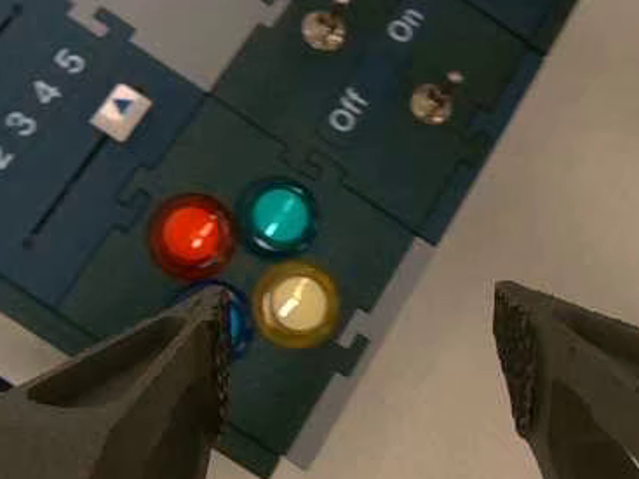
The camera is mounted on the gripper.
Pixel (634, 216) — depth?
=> roughly 0.419 metres
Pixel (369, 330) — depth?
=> roughly 0.292 metres
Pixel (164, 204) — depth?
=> roughly 0.278 metres
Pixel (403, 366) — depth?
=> roughly 0.384 metres
